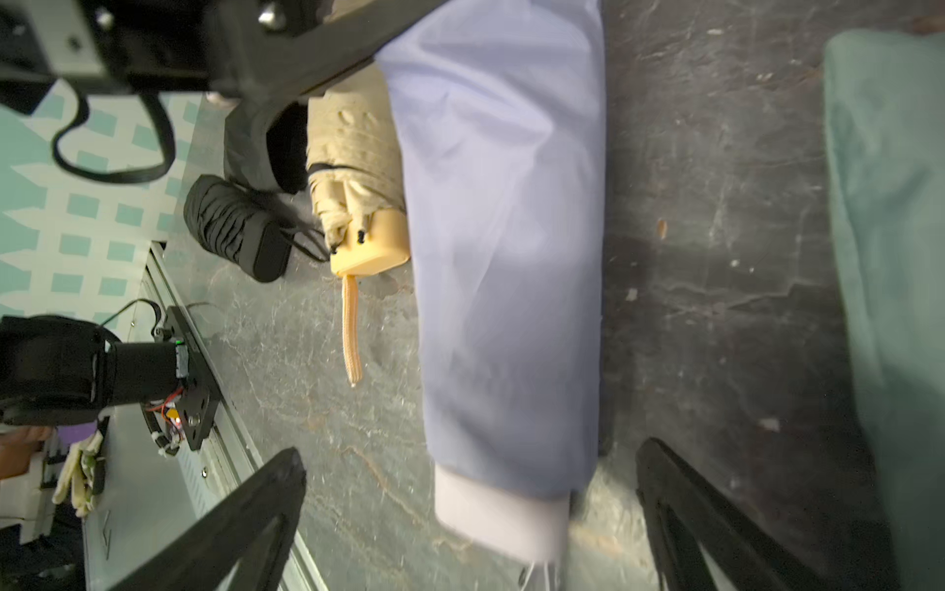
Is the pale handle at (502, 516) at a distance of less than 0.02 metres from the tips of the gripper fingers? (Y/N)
N
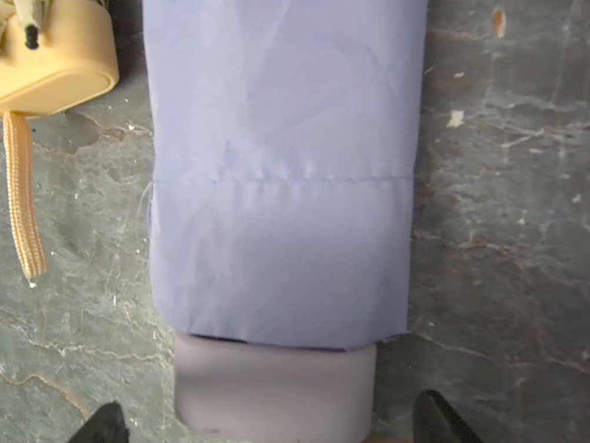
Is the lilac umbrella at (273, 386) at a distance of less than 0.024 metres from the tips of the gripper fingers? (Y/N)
Y
